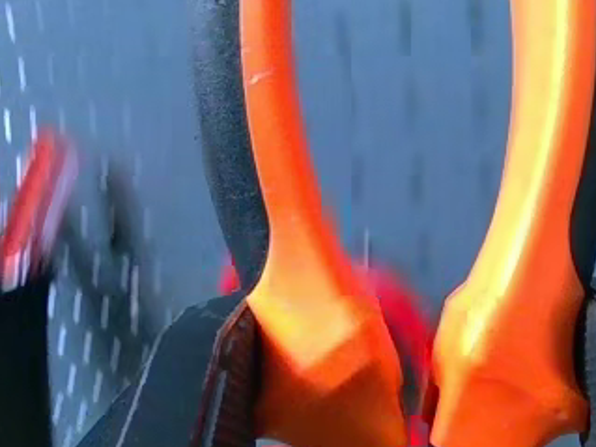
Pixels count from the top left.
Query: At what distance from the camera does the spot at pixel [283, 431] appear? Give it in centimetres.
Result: roughly 8.9 centimeters
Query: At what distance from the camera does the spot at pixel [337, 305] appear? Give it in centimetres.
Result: roughly 8.8 centimeters
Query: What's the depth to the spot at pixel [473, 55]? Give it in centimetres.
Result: roughly 23.7 centimeters
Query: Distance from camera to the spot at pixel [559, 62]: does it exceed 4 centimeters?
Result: yes
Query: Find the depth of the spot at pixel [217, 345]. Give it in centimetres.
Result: roughly 7.9 centimeters
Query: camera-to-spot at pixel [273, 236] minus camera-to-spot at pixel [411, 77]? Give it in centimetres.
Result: roughly -16.4 centimeters
